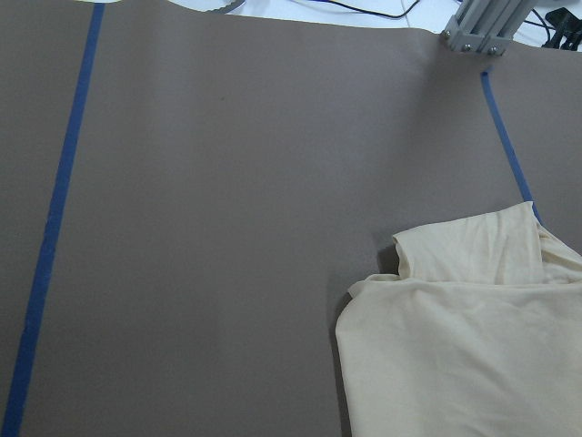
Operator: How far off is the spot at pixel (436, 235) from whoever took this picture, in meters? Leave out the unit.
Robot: 0.343
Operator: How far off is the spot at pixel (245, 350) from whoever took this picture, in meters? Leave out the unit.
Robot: 0.282
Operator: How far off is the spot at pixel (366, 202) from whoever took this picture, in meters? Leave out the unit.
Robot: 0.355
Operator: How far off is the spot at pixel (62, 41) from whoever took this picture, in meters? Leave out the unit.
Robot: 0.380
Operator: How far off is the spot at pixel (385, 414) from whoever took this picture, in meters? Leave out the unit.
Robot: 0.271
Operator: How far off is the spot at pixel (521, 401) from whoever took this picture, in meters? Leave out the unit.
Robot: 0.280
